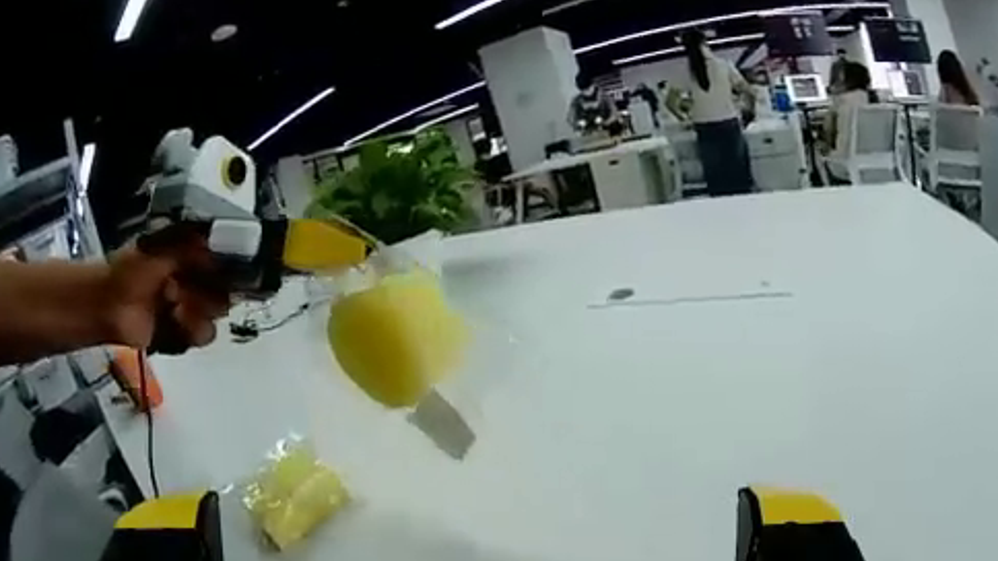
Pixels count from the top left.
**Question:** If the potted plant gets picked up only if it is not farther from the camera than the yellow silicone block at (x=396, y=333), does the potted plant get picked up?
**Answer:** no

**Question:** Does `assert z(the potted plant) >= z(the yellow silicone block at (x=396, y=333))` pass, with z the distance along the camera's optical axis?
**Answer:** yes

**Question:** The left gripper takes the yellow silicone block at (x=396, y=333) and the right gripper takes the potted plant, both held across their width. Which gripper is closed further, right arm or left arm?
**Answer:** left arm

